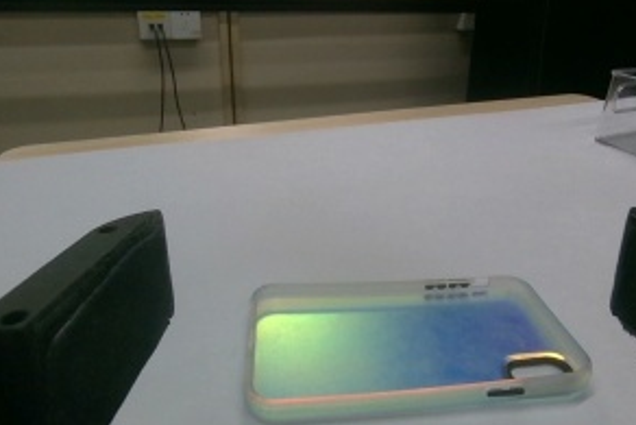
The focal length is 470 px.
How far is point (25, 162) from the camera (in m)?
0.380
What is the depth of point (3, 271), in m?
0.256
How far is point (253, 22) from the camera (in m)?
1.476
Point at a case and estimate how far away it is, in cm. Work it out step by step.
Pixel: (417, 347)
Edges: (248, 355), (581, 345)
Span in the image = √((581 − 248)² + (355 − 345)²) = 333 px
Actual span ≈ 15.9 cm
Depth = focal length × actual span / span in the image = 470 × 15.9 / 333 = 22.4 cm
